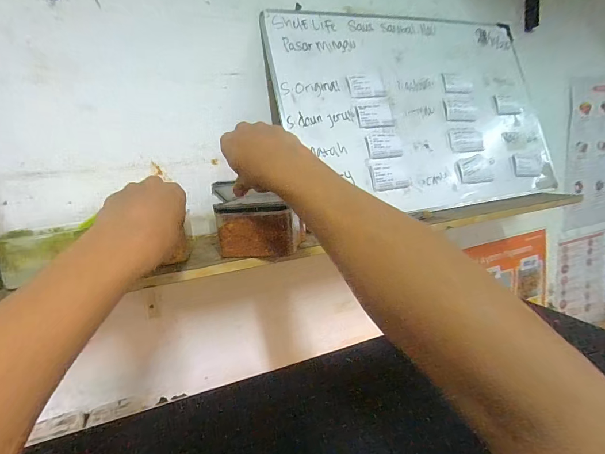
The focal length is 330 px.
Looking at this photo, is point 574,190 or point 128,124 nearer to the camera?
point 128,124

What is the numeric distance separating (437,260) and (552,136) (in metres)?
1.048

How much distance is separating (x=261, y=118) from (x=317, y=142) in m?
0.115

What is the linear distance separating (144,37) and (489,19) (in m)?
0.718

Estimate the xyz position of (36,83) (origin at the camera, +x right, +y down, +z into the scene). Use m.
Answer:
(-0.381, -0.206, 0.448)

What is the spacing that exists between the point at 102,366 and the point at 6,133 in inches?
15.05

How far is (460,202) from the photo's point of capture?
61.8cm

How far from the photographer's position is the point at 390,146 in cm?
58.5

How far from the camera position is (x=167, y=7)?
497mm

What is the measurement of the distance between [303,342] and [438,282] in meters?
0.519

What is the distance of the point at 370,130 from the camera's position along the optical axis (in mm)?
578

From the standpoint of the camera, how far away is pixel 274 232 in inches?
15.59

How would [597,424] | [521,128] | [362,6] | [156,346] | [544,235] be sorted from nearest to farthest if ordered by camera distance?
[597,424]
[156,346]
[362,6]
[521,128]
[544,235]

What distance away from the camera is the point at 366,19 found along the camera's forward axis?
62.1 centimetres

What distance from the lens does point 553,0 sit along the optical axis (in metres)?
0.911

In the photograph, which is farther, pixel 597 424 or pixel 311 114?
pixel 311 114

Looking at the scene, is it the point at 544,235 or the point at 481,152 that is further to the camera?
the point at 544,235

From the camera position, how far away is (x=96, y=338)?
1.681 feet

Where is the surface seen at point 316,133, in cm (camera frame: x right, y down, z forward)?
(2.2, -15.8, 55.0)

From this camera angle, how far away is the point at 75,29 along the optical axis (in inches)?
18.00

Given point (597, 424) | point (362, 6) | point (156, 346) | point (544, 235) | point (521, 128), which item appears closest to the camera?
point (597, 424)

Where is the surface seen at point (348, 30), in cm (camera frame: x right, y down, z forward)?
(8.4, -36.1, 60.0)

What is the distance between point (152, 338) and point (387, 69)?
0.645m
